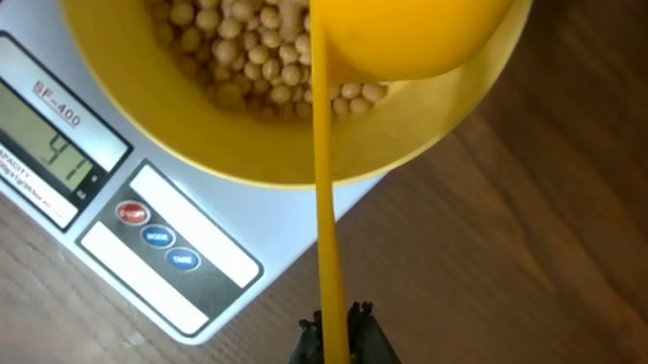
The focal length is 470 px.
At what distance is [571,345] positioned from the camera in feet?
0.739

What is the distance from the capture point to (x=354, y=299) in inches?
8.83

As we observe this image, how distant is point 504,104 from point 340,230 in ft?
0.296

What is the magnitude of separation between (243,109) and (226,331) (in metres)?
0.125

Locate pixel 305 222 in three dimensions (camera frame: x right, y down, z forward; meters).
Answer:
(-0.008, 0.016, 0.193)

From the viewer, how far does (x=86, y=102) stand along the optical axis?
18.6 centimetres

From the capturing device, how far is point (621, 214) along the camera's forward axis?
8.25 inches

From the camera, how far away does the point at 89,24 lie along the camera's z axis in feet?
0.407

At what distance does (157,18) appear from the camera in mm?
145

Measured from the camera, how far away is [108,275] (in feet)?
0.689

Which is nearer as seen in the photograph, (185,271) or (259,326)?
(185,271)

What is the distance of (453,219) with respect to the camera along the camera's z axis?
0.699ft

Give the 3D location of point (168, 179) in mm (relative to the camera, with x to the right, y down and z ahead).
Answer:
(-63, -1, 192)

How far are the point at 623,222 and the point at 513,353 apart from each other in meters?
0.080

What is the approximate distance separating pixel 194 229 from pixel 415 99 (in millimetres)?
109

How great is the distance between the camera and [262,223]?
194 mm

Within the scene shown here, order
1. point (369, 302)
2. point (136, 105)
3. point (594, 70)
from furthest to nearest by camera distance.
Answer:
point (369, 302), point (594, 70), point (136, 105)

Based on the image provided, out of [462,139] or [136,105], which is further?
[462,139]

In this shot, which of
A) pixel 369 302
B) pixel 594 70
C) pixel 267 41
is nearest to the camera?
pixel 267 41

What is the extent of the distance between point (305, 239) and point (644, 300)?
0.534 feet

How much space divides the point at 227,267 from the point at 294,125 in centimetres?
7.7

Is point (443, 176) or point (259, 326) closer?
point (443, 176)

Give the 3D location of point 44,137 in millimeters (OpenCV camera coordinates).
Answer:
(-115, -18, 193)
